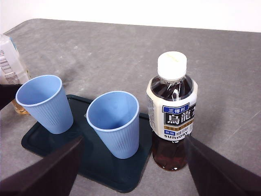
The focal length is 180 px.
- Distance the end effector must still advance to draw level with the dark bottle at (172, 118) (mm)? No need to be exact. Write numbers in words.
- eighty-seven millimetres
- From the jaws, how far left or right is the dark bottle at (172, 118) (mm)? No need to be exact. Write numbers in words.
- right: forty-four millimetres
